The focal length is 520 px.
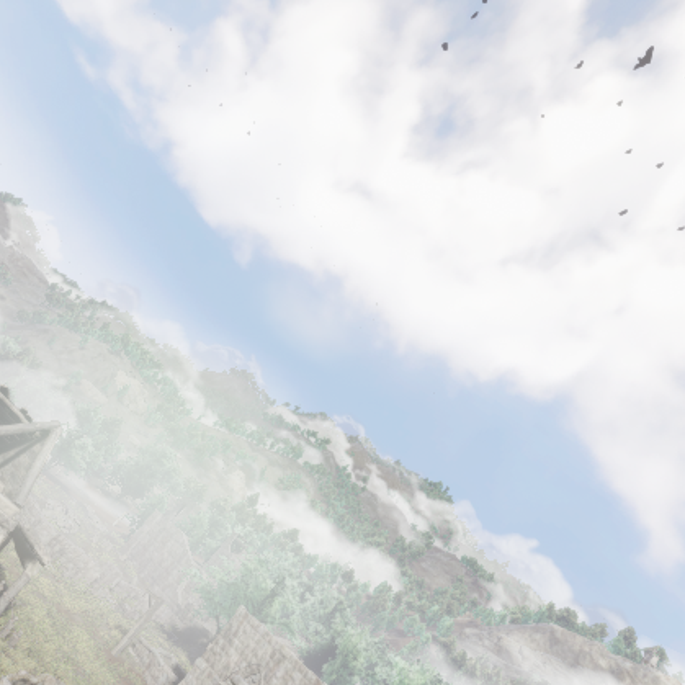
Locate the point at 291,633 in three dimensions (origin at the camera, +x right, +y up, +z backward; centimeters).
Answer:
(-407, -2173, -3840)

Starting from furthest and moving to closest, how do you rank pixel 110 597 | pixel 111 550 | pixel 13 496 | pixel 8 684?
1. pixel 111 550
2. pixel 110 597
3. pixel 13 496
4. pixel 8 684

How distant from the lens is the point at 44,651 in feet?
61.9

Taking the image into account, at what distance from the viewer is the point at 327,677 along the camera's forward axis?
1843 inches

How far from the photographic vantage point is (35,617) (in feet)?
70.7

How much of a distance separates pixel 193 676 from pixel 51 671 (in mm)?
8406

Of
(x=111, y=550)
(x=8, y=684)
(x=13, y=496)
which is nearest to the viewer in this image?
(x=8, y=684)

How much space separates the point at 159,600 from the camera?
27021 mm

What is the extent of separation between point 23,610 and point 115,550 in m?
38.0

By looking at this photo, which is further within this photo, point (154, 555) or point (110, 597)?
point (154, 555)

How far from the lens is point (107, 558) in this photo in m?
47.6

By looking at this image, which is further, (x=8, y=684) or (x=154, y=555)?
(x=154, y=555)

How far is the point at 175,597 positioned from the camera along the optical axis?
1938 inches

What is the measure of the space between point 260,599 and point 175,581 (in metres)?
16.9

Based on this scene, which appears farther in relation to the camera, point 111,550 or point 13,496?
point 111,550

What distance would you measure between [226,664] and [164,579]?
3204 centimetres

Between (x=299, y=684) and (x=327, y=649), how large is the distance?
3111cm

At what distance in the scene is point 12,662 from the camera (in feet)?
44.2

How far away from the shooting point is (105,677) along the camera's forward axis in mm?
20826

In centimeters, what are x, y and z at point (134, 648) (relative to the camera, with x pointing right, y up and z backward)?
(-1151, -1678, -2710)

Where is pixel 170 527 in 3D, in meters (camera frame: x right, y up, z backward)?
(-19.84, -21.07, -56.97)

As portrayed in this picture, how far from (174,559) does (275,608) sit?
19.5m

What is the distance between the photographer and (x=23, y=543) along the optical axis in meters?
20.2
